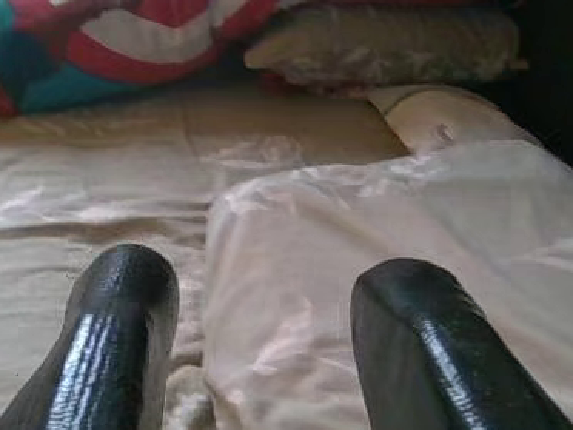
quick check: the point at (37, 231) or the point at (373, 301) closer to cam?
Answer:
the point at (373, 301)
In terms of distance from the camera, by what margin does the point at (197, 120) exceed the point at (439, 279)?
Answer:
82.1 centimetres
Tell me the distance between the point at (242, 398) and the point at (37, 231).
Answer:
38.9 centimetres
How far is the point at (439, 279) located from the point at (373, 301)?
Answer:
1.0 centimetres
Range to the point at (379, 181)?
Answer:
61.2 centimetres
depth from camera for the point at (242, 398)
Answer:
41.0 centimetres
